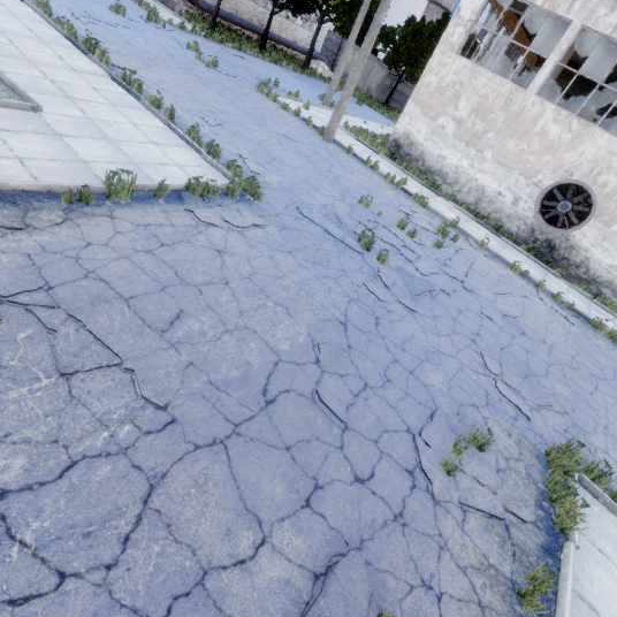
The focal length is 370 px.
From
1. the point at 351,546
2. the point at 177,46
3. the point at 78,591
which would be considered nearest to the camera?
the point at 78,591

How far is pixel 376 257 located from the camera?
9.17 meters

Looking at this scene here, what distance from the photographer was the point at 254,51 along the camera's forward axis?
2813 centimetres

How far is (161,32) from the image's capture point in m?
19.2

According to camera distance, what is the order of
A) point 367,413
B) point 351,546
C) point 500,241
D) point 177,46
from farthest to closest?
point 177,46, point 500,241, point 367,413, point 351,546

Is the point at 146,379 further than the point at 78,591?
Yes

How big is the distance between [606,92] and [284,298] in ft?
102

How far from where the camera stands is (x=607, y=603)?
177 inches

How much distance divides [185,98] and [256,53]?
1837cm

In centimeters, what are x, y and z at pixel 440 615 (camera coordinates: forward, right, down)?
(369, 132, 304)

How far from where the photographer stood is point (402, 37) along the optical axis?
32.4 metres

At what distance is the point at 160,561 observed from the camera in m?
3.20

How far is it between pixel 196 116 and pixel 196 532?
11.8 meters

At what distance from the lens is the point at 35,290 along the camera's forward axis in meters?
4.65

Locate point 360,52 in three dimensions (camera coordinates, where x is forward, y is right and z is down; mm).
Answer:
(14314, 2122, -10292)

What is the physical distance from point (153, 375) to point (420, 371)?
14.3 ft

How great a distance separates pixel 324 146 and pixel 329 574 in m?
15.3

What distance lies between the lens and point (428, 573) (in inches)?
155

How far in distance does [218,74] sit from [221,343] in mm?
17211

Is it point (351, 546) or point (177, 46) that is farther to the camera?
point (177, 46)

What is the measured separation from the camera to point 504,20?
18534 millimetres

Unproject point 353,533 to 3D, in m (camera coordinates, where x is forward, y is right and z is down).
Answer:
(3.96, 0.49, 2.37)

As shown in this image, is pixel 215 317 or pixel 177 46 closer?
pixel 215 317
